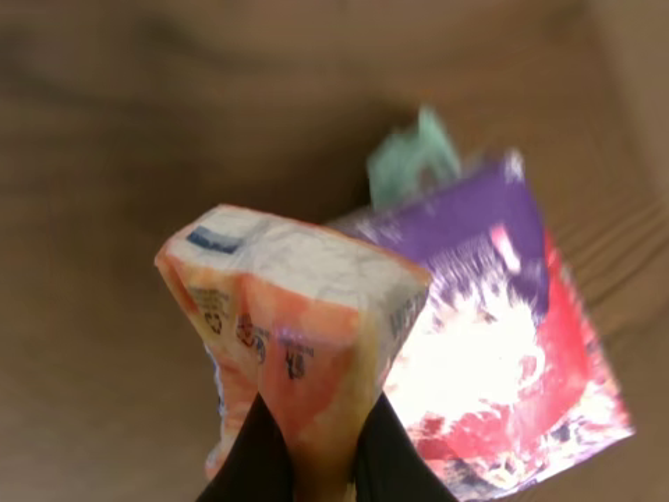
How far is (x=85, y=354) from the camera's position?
18.3 centimetres

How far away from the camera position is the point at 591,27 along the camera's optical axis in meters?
0.371

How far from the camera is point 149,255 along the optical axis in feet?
0.655

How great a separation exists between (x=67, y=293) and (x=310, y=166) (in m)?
0.131

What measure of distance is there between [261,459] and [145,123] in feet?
0.609

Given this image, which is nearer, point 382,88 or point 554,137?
point 382,88

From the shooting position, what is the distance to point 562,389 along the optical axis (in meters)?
0.191

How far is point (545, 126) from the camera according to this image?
1.075 ft

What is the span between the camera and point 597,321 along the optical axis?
1.051ft

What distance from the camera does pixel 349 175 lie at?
251mm

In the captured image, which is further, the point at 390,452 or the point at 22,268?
the point at 22,268

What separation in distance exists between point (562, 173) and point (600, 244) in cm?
5.8

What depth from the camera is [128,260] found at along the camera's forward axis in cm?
19.5

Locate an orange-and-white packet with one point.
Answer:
(291, 321)

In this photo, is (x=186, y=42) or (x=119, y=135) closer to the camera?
(x=119, y=135)

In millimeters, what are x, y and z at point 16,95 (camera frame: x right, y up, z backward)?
(-136, 66, -184)

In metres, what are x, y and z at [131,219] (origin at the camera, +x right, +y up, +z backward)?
(-0.091, 0.014, -0.198)

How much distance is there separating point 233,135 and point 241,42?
5.3 cm

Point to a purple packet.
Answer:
[502, 347]
